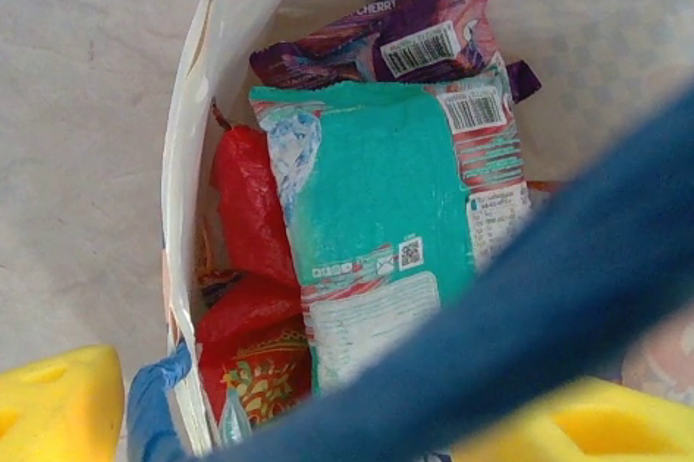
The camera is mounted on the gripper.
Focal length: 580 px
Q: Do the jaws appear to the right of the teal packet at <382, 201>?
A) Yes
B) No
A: B
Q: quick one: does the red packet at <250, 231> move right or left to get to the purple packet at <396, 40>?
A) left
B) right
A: B
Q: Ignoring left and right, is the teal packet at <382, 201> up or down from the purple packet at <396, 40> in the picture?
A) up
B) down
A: B
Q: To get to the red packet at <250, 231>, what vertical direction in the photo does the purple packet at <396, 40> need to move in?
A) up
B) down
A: B
